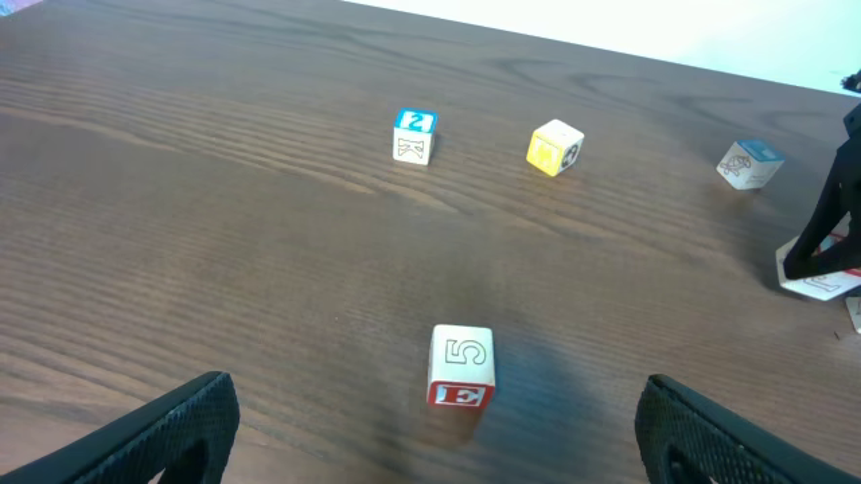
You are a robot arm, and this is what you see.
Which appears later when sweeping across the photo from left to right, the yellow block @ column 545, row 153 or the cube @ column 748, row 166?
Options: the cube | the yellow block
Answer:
the cube
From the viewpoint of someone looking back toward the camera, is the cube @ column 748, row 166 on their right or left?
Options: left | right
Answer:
left
